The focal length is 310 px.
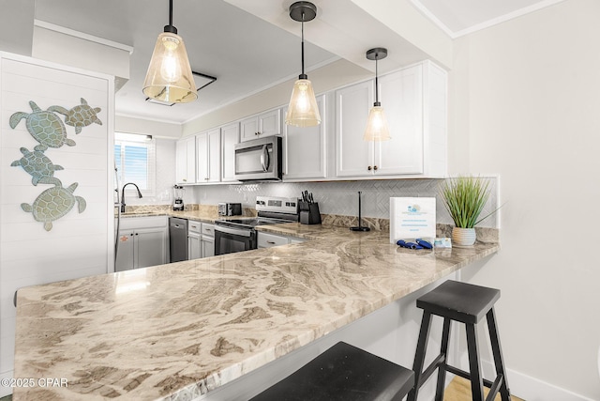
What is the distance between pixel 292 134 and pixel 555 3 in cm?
206

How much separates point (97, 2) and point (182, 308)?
6.97 feet

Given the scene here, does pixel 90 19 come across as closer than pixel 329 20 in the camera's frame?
No

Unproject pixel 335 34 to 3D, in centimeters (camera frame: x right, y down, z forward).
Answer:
(20, -93, 175)

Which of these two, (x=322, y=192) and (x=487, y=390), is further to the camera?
(x=322, y=192)

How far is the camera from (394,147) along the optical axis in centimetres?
224

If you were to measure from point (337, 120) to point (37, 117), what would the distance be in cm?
204

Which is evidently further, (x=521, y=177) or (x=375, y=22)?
(x=521, y=177)

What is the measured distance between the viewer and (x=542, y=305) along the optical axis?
191cm

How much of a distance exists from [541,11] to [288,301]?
7.46 feet

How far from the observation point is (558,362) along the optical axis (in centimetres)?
186

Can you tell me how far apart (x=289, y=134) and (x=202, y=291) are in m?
2.30

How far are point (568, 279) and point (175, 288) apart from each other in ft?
6.97

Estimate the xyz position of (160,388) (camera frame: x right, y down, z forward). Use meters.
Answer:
(-0.23, 0.32, 0.52)

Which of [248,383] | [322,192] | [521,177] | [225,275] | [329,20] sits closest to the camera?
[248,383]

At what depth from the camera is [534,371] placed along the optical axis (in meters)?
1.94

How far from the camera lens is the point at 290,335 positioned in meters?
0.72

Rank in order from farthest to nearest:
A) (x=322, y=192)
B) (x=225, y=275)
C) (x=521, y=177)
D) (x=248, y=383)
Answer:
(x=322, y=192)
(x=521, y=177)
(x=225, y=275)
(x=248, y=383)

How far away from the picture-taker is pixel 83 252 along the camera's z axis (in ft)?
6.82

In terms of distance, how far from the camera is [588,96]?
1.72 meters

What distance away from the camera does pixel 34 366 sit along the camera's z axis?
1.90 feet

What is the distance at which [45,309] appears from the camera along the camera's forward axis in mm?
857

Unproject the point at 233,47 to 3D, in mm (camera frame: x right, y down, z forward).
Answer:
(-549, -1269, 2584)
